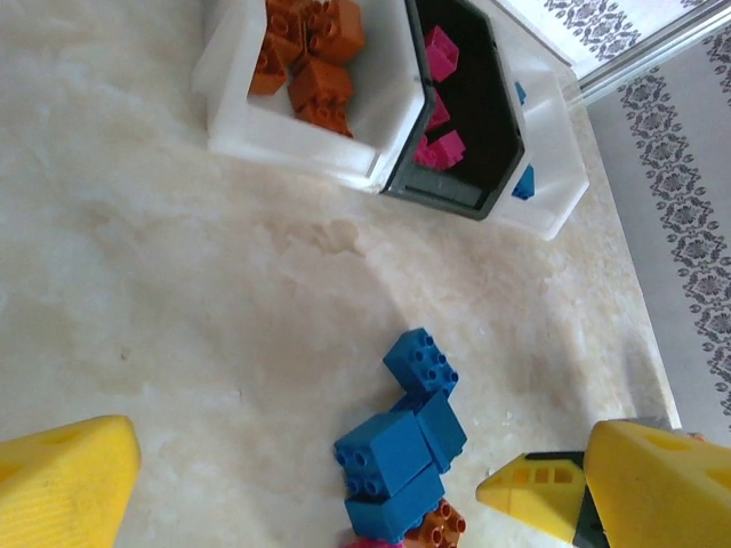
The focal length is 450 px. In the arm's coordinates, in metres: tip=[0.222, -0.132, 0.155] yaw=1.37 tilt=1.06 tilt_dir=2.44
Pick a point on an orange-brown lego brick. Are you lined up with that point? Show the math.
Orange-brown lego brick: pixel (323, 82)
Going straight down, the gripper lands at: (143, 456)
Offset right in the image ~ 0.058 m
Offset up in the image ~ 0.231 m
Image right, in the arm's axes = (cos(yaw), sin(yaw)) = (cos(1.37), sin(1.37)) = (0.199, 0.980)
Image up, in the arm's axes = (-sin(yaw), cos(yaw)) = (-0.980, 0.199)
Move = offset right * image right + offset up * image up = 0.058 * (0.199, 0.980) + 0.231 * (-0.980, 0.199) = (-0.215, 0.103) m
Goal = tip + move = (0.222, -0.132) + (-0.215, 0.103) = (0.007, -0.029) m
Length of the move = sqrt((-0.215)**2 + 0.103**2) = 0.238 m
Lined up (within 0.02 m)? 0.238 >= 0.02, so no
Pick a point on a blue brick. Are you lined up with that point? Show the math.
Blue brick: pixel (386, 518)
Going straight down, the gripper lands at: (143, 456)
Offset right in the image ~ 0.117 m
Offset up in the image ~ -0.027 m
Image right, in the arm's axes = (cos(yaw), sin(yaw)) = (cos(1.37), sin(1.37)) = (0.199, 0.980)
Image up, in the arm's axes = (-sin(yaw), cos(yaw)) = (-0.980, 0.199)
Move = offset right * image right + offset up * image up = 0.117 * (0.199, 0.980) + (-0.027) * (-0.980, 0.199) = (0.050, 0.109) m
Goal = tip + move = (0.222, -0.132) + (0.050, 0.109) = (0.272, -0.023) m
Length of the move = sqrt(0.050**2 + 0.109**2) = 0.120 m
Lined up (within 0.02 m)? 0.120 >= 0.02, so no
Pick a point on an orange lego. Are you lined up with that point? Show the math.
Orange lego: pixel (442, 528)
Going straight down, the gripper lands at: (143, 456)
Offset right in the image ~ 0.170 m
Offset up in the image ~ -0.035 m
Image right, in the arm's axes = (cos(yaw), sin(yaw)) = (cos(1.37), sin(1.37)) = (0.199, 0.980)
Image up, in the arm's axes = (-sin(yaw), cos(yaw)) = (-0.980, 0.199)
Move = offset right * image right + offset up * image up = 0.170 * (0.199, 0.980) + (-0.035) * (-0.980, 0.199) = (0.068, 0.160) m
Goal = tip + move = (0.222, -0.132) + (0.068, 0.160) = (0.290, 0.028) m
Length of the move = sqrt(0.068**2 + 0.160**2) = 0.174 m
Lined up (within 0.02 m)? 0.174 >= 0.02, so no
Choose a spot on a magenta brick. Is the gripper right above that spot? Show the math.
Magenta brick: pixel (442, 51)
Going straight down, the gripper lands at: (143, 456)
Offset right in the image ~ 0.165 m
Offset up in the image ~ 0.327 m
Image right, in the arm's axes = (cos(yaw), sin(yaw)) = (cos(1.37), sin(1.37)) = (0.199, 0.980)
Image up, in the arm's axes = (-sin(yaw), cos(yaw)) = (-0.980, 0.199)
Move = offset right * image right + offset up * image up = 0.165 * (0.199, 0.980) + 0.327 * (-0.980, 0.199) = (-0.288, 0.227) m
Goal = tip + move = (0.222, -0.132) + (-0.288, 0.227) = (-0.066, 0.095) m
Length of the move = sqrt((-0.288)**2 + 0.227**2) = 0.367 m
Lined up (within 0.02 m)? 0.367 >= 0.02, so no
